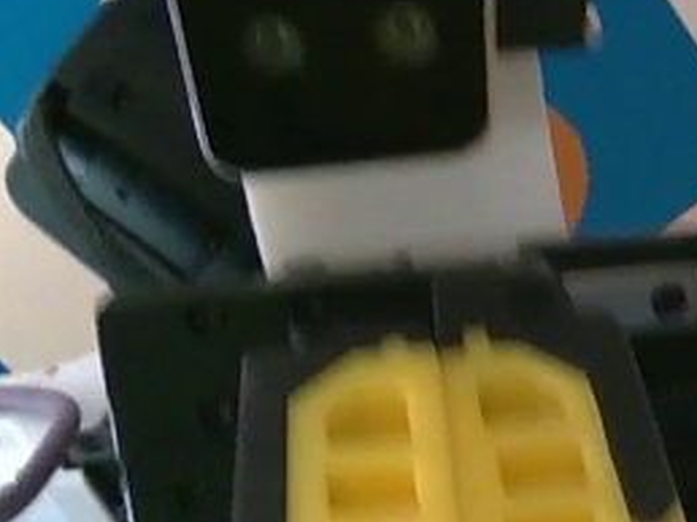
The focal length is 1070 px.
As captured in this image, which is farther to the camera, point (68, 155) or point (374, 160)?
point (68, 155)

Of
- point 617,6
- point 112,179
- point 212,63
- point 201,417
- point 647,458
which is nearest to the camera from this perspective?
point 647,458

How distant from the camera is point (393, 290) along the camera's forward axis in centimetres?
16.1

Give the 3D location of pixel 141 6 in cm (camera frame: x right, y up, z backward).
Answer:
(-4.4, 5.5, -23.3)

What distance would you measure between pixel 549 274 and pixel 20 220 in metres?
0.659

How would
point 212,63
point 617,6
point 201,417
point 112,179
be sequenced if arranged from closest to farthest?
point 212,63 → point 201,417 → point 112,179 → point 617,6

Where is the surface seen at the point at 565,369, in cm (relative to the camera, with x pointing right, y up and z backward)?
(2.9, -1.4, -13.9)

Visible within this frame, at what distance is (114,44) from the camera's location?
23.2 cm

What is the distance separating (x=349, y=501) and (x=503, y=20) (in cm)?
6.9

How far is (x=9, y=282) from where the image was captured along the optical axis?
2.554 feet

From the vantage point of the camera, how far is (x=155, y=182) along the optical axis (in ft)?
0.769

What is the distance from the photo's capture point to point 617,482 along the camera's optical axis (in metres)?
0.122

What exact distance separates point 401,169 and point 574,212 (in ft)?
2.052

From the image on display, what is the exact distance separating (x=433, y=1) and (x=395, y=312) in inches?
1.85

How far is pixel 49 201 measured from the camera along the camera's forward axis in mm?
252

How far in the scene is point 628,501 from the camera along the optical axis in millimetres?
120

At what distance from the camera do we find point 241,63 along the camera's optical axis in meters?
0.146

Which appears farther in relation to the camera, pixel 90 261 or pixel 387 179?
pixel 90 261

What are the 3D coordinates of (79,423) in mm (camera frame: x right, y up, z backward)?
(-77, -47, -319)

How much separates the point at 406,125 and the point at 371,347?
0.032 metres

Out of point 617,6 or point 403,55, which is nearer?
point 403,55

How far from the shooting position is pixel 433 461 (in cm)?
12.7
